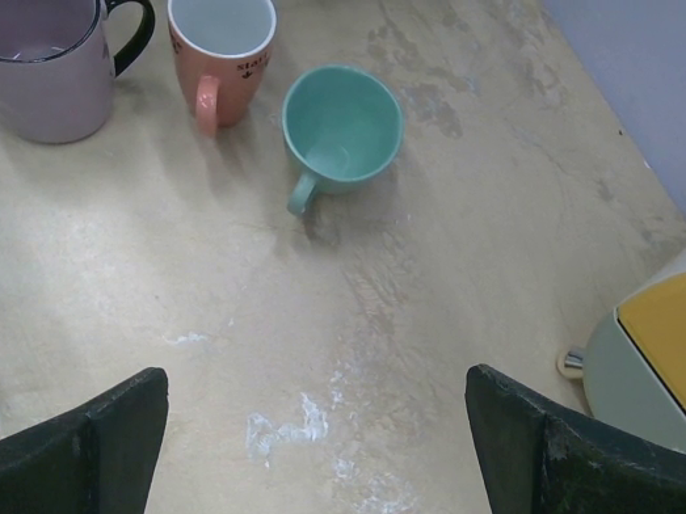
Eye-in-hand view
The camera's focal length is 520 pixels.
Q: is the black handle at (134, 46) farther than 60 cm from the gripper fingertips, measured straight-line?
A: no
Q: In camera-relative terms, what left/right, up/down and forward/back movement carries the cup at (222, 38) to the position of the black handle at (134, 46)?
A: left 6.4 cm, then down 0.2 cm, then forward 0.6 cm
